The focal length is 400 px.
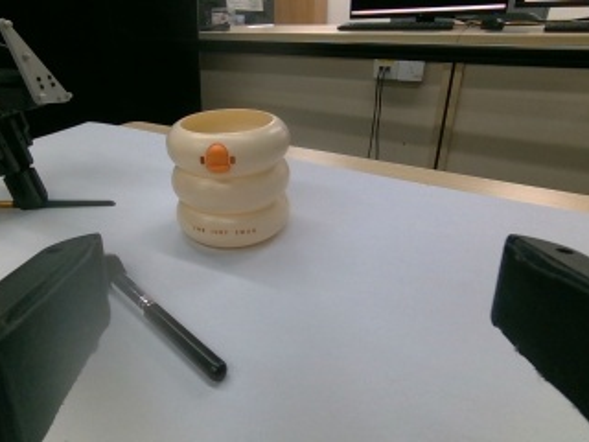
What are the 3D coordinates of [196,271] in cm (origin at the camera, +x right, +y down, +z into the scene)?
(-7.8, 4.0, 31.0)

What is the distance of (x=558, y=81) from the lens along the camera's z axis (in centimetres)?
130.1

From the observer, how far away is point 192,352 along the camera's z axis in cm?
22.8

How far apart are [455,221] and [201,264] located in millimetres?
236

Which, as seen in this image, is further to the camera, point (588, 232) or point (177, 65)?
point (177, 65)

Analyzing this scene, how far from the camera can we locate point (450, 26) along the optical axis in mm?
1536

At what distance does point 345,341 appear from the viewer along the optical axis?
0.250 meters

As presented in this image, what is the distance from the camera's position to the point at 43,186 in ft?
1.345

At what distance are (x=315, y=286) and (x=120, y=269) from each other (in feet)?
0.480

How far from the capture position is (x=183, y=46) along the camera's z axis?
4.448 ft

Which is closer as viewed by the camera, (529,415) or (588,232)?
(529,415)

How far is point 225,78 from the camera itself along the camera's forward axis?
68.29 inches

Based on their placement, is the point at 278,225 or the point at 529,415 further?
the point at 278,225

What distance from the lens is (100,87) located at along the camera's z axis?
3.479ft

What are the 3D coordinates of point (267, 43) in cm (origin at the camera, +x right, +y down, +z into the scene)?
(-8.5, -55.0, 122.9)

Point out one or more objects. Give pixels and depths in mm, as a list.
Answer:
- cream ringed holder (225, 172): 295 mm

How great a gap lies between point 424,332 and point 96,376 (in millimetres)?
200

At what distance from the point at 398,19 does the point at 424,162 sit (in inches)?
26.55
